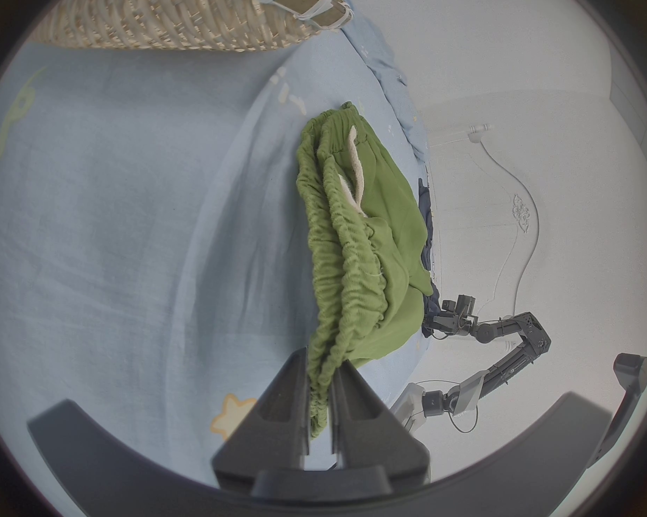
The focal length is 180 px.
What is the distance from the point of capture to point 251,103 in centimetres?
9.7

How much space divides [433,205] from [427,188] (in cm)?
44.3

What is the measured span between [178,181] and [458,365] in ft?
3.775

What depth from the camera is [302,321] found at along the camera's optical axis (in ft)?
0.438

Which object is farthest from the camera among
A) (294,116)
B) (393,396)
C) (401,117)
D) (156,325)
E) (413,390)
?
(401,117)

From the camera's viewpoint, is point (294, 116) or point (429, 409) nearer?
point (294, 116)

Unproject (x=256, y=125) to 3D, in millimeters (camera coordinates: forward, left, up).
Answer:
(102, 45, 90)

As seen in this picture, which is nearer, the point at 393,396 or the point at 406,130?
the point at 393,396

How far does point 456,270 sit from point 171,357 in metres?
1.141

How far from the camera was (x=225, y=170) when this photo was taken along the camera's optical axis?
0.290 ft

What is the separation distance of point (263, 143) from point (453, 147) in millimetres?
1465

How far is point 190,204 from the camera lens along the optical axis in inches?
2.94

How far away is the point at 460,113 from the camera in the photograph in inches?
40.61

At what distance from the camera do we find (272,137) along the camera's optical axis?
0.373ft

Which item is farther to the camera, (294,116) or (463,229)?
(463,229)

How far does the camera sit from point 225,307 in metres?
0.089

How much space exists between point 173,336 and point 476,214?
126.1 centimetres

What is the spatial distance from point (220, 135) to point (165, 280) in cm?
8.4

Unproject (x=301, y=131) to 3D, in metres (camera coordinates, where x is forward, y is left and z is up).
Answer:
(0.137, 0.018, 0.109)

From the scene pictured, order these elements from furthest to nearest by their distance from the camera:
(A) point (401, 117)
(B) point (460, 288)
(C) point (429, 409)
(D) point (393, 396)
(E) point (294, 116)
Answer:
(B) point (460, 288) > (A) point (401, 117) > (C) point (429, 409) > (D) point (393, 396) > (E) point (294, 116)

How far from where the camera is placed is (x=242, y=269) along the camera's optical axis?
98mm

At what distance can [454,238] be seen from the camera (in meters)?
0.911

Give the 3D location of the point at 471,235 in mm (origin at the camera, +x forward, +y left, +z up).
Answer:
(850, -832, 125)
